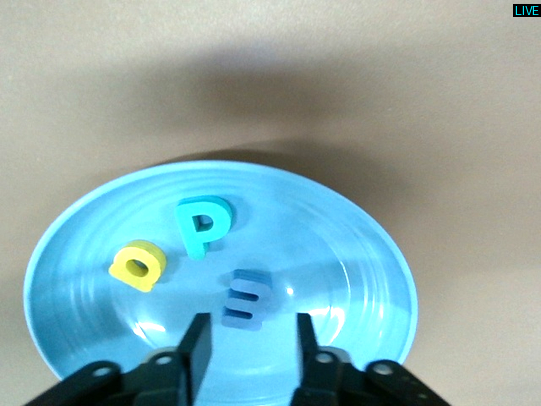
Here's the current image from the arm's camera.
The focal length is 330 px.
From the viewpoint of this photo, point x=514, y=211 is 17.1 cm away.
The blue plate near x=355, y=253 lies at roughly 16.7 cm from the camera.
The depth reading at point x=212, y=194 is 15.4 cm.
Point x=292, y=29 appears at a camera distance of 13.0 cm.
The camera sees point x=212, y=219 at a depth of 15.3 cm.
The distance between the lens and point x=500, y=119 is 14.9 cm.
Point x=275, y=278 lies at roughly 18.0 cm from the camera.
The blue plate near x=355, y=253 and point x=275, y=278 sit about 4.5 cm from each other.
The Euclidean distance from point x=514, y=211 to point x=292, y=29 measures 14.6 cm.
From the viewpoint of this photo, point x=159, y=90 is 13.9 cm away.
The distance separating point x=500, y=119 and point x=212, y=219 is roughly 14.0 cm.
